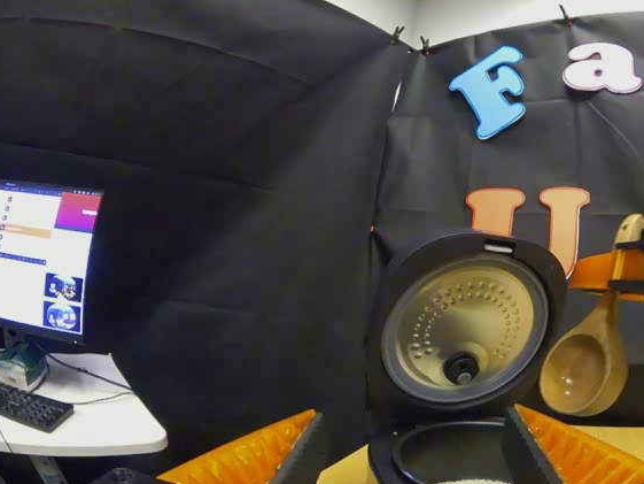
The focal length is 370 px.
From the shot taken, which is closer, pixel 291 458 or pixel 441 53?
pixel 291 458

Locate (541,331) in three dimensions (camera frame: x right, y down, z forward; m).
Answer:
(0.244, 0.117, 0.346)

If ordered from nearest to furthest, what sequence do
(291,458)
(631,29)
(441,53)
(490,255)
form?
1. (291,458)
2. (490,255)
3. (631,29)
4. (441,53)

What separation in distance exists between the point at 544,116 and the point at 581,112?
0.104 metres

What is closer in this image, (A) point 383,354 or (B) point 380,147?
(A) point 383,354

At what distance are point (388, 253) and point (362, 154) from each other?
35.4 centimetres

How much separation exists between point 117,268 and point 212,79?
1.822ft

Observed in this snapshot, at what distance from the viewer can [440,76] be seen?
3.534ft

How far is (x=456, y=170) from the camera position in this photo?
3.113 feet

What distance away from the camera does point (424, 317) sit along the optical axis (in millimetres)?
344

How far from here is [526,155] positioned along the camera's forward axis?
798mm

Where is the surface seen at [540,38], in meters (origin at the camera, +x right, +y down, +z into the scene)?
(0.609, -0.744, 0.814)

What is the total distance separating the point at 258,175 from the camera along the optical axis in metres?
0.925

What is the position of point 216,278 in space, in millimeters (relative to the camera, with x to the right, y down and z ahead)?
(-270, 99, 888)

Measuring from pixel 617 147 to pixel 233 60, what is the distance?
990 millimetres

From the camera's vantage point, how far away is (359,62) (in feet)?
3.510

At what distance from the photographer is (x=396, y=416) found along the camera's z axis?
36.5cm

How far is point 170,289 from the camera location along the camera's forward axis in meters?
0.843

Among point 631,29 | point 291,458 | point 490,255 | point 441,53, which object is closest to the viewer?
point 291,458

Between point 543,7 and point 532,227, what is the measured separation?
4.266 ft

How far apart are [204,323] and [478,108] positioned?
1.005 metres

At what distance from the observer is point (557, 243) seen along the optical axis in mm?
691

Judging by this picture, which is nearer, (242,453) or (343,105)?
(242,453)
